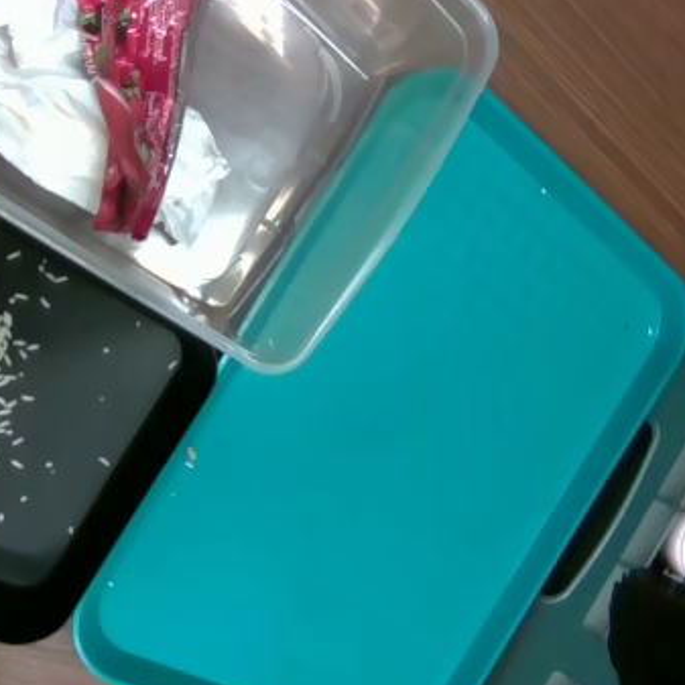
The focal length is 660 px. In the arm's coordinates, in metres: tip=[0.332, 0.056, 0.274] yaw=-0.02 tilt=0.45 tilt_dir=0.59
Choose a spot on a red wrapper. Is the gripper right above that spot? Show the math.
Red wrapper: at (131, 21)
Spot straight below the gripper: (104, 321)
Gap right in the picture ≈ 0.012 m
Gap up in the picture ≈ 0.137 m
Picture right, in the arm's axes = (cos(yaw), sin(yaw)) = (cos(-0.02), sin(-0.02)) = (1.000, -0.020)
Picture up, in the arm's axes = (-sin(yaw), cos(yaw)) = (0.020, 1.000)
Move = gap right * picture right + gap up * picture up = 0.012 * (1.000, -0.020) + 0.137 * (0.020, 1.000) = (0.015, 0.137) m
Goal = tip + move = (0.332, 0.056) + (0.015, 0.137) = (0.347, 0.193) m
Distance to move = sqrt(0.015^2 + 0.137^2) = 0.138 m
Lined up (within 0.02 m)? 0.138 >= 0.02, so no
